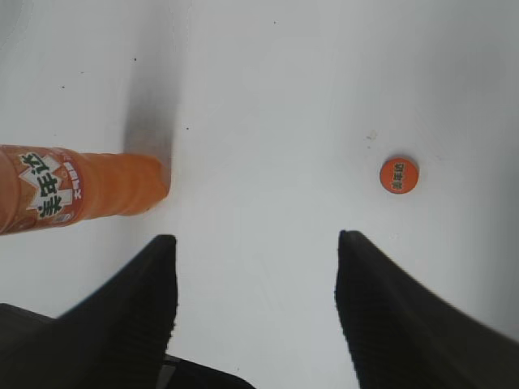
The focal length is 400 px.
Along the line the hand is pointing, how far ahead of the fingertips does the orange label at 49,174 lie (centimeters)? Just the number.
14.6

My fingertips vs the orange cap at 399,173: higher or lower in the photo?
lower

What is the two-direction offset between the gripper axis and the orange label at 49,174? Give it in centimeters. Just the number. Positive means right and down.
[-13.4, 3.2]

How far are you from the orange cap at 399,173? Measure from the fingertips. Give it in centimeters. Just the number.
23.8

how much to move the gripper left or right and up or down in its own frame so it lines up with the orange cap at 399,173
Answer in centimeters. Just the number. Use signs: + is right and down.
[12.0, 5.7]

